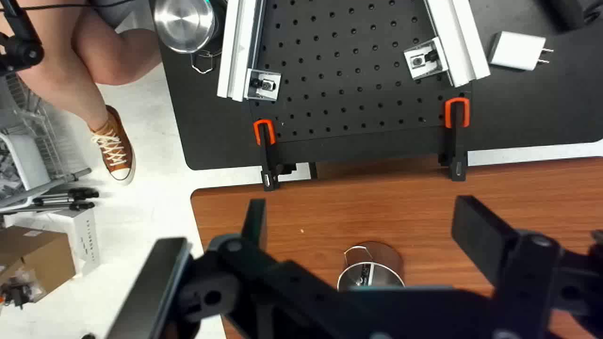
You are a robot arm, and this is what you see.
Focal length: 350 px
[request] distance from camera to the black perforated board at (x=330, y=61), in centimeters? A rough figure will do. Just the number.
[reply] 48
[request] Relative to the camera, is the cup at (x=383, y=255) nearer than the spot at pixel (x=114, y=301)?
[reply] Yes.
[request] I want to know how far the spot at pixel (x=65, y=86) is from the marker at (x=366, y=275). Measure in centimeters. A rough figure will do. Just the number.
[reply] 71
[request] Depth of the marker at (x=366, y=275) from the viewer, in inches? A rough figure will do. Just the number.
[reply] 19
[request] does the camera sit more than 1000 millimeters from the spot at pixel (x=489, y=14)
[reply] No.
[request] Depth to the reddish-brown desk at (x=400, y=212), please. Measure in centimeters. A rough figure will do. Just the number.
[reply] 51
